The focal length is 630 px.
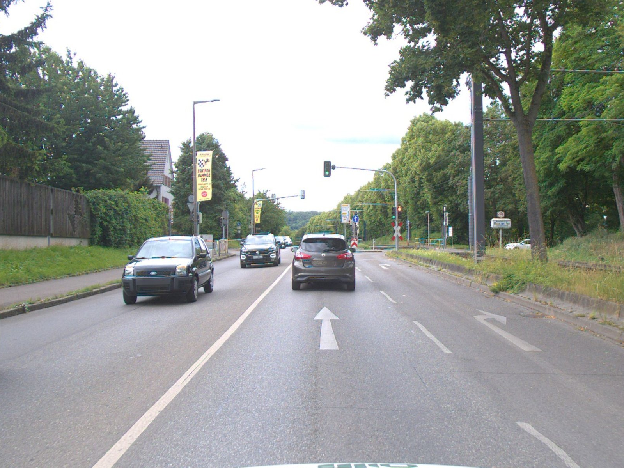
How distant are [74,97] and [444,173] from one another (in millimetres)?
42273

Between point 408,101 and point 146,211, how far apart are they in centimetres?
2440

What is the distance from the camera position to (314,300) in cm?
1439

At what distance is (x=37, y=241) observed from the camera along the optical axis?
26.1m

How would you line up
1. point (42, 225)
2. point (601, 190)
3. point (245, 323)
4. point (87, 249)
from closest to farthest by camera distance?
point (245, 323) < point (42, 225) < point (87, 249) < point (601, 190)

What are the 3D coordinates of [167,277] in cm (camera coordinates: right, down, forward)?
(-341, 98, 1498)

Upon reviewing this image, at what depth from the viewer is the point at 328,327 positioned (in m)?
10.2

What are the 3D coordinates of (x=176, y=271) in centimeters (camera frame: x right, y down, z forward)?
(-322, 85, 1510)

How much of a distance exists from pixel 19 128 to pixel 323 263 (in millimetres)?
15802

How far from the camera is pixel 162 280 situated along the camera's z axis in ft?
49.1

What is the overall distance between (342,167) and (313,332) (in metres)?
34.5

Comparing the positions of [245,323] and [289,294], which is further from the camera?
[289,294]

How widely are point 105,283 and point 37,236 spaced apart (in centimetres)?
734

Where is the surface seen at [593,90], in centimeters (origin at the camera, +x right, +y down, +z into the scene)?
(1513, -733, 3326)

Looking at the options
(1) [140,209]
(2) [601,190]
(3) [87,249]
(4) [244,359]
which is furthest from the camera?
(2) [601,190]

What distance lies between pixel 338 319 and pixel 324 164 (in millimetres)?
32961

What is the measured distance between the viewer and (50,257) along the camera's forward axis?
2469cm

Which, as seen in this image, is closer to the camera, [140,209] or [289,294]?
[289,294]

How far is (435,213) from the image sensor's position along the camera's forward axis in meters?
72.8

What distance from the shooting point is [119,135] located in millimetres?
38748

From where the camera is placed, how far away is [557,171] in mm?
43009

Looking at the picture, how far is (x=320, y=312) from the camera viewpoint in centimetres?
1224
